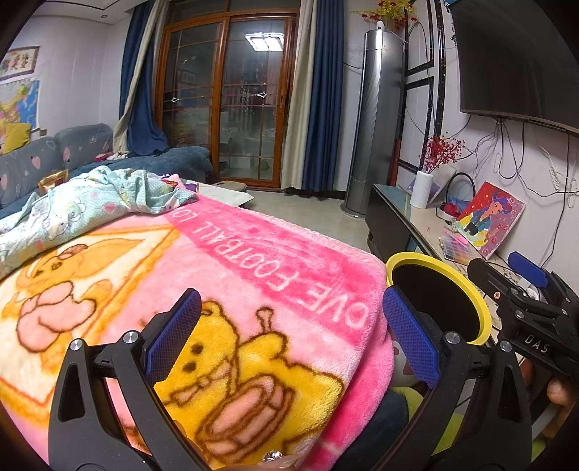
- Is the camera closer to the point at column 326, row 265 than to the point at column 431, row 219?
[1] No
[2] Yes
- [2] Yes
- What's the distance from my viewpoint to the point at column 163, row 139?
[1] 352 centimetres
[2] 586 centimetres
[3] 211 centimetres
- [3] 211 centimetres
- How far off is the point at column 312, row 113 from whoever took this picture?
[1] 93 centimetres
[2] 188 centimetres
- [2] 188 centimetres
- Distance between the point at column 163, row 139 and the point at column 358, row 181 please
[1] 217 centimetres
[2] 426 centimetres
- [1] 217 centimetres
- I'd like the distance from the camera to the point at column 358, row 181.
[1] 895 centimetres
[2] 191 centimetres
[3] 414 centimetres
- [2] 191 centimetres
